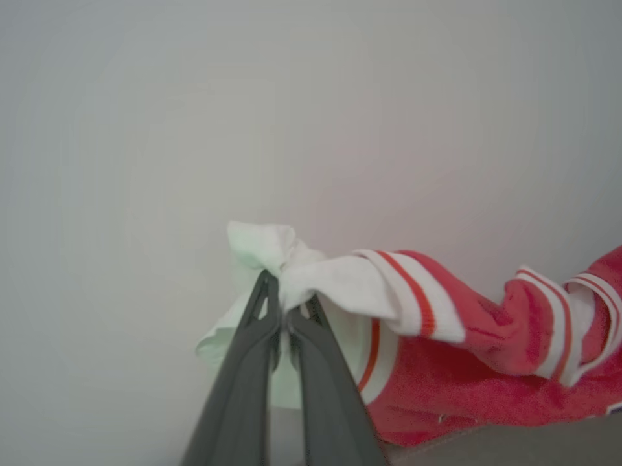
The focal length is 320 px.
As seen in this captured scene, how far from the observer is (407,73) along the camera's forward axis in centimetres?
21.0

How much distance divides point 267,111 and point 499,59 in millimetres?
163

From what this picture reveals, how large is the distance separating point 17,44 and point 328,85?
0.585 ft

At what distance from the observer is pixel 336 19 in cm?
18.7

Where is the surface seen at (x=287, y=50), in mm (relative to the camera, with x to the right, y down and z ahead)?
(-14, -110, 188)

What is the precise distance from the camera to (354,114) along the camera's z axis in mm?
215

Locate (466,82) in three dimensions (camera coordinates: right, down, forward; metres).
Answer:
(0.106, -0.104, 0.222)

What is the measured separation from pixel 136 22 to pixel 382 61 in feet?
0.48

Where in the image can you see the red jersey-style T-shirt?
(459,388)

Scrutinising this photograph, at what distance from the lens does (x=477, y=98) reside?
22.9 centimetres

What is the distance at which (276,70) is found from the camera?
0.630 ft

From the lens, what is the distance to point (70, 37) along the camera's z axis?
0.16 metres

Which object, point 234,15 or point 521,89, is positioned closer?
point 234,15

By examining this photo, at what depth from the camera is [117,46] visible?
16.6 cm

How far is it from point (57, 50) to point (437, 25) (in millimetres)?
226

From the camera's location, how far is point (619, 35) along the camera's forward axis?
0.753ft
